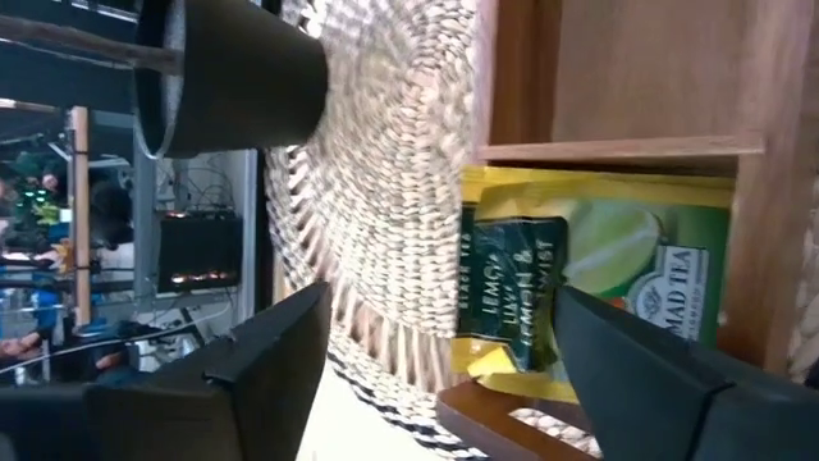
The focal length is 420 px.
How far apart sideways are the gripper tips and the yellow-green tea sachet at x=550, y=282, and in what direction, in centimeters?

right 2.8 centimeters

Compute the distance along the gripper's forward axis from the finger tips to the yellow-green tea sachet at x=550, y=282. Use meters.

about 0.007 meters

